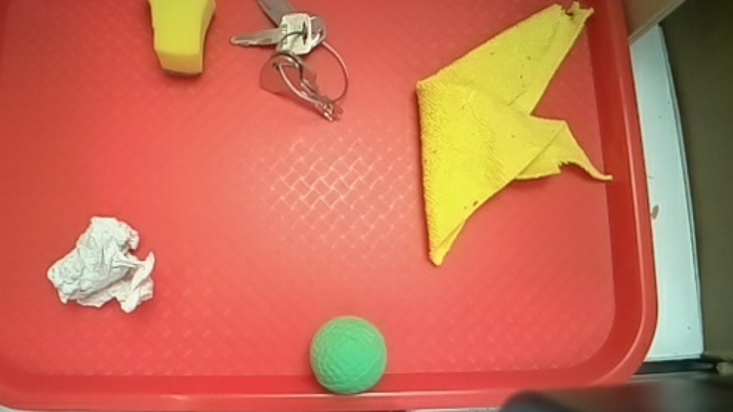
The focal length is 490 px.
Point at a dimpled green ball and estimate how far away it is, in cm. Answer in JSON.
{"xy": [348, 353], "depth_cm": 28.3}
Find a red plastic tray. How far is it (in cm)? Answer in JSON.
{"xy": [305, 378], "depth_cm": 30.7}
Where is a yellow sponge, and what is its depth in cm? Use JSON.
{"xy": [176, 20], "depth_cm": 31.1}
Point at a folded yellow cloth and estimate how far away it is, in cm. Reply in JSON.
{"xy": [492, 126], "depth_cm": 32.1}
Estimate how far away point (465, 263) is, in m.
0.323
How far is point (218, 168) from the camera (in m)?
0.324
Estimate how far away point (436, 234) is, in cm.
31.8
